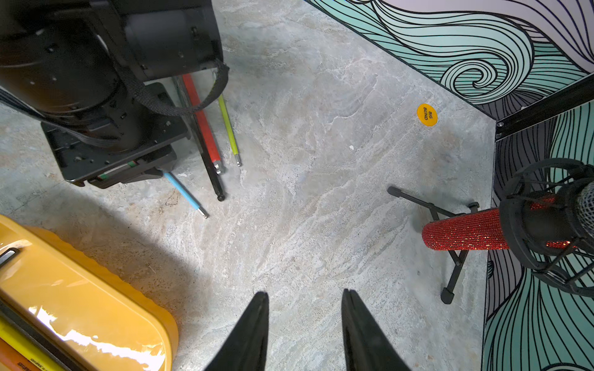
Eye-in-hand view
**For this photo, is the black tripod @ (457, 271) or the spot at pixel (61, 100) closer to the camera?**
spot at pixel (61, 100)

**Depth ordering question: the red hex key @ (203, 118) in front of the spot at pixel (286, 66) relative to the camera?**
Yes.

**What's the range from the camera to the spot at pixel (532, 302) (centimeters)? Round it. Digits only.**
32

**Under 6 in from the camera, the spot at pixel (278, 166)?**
No.

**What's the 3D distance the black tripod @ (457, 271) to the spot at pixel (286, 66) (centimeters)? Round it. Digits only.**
45

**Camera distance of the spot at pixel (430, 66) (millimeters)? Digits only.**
489

